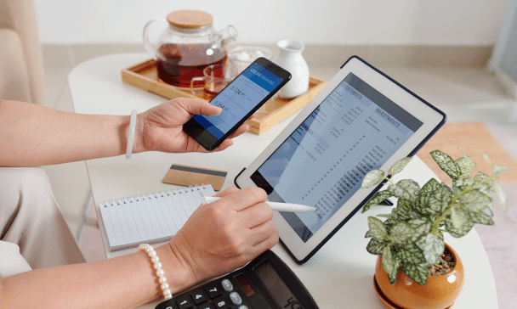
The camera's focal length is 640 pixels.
How far is the tablet seen at 338,153 located from the glass teapot seen at 187,46? Use a full sentence.
The distance separating the tablet seen at 338,153 and the glass teapot seen at 187,46 is roughly 42.2 cm.
How far is the smartphone seen at 237,103 located from the spiral notepad seen at 150,216? Use a full sentence.
The distance separating the smartphone seen at 237,103 and the spiral notepad seen at 150,216 is roughly 19.8 cm.
How far is the surface at 373,84 located from the gold credit card seen at 195,176? Use a full sentence.
The distance separating the surface at 373,84 and the gold credit card seen at 195,176 is roughly 26.7 cm.
How far is the surface at 373,120 located from the surface at 208,123? Use a full sentence.
The distance separating the surface at 373,120 and the surface at 208,123 is roughly 23.9 cm.
whats closer to the camera the glass teapot or the smartphone seen at 237,103
Use a full sentence.
Between the smartphone seen at 237,103 and the glass teapot, the nearer to the camera turns out to be the smartphone.
What's the camera depth reading for the spiral notepad? Use a full sentence.
The distance between the lens and the spiral notepad is 77.6 cm.
does the gold credit card sit closer to the lens than the surface at 373,120 does
Nope.
Judging by depth only, is the tablet nearer to the viewer than the surface at 208,123?
Yep.
